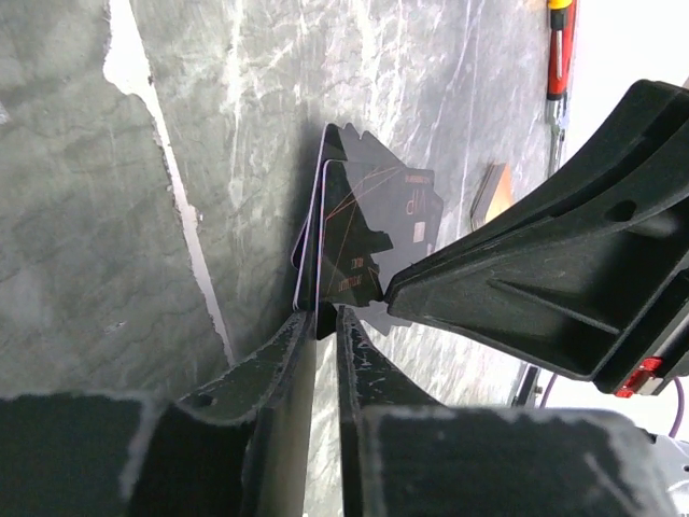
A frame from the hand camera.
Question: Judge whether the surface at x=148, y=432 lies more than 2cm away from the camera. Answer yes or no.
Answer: Yes

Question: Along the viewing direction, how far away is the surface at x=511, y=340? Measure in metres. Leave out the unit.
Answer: 0.174

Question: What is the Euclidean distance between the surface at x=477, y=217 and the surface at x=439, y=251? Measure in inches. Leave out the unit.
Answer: 5.3

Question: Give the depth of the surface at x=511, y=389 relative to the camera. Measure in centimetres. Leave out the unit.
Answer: 52.8

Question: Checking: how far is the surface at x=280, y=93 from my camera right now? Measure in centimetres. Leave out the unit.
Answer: 12.8

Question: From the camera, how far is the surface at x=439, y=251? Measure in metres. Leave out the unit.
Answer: 0.168

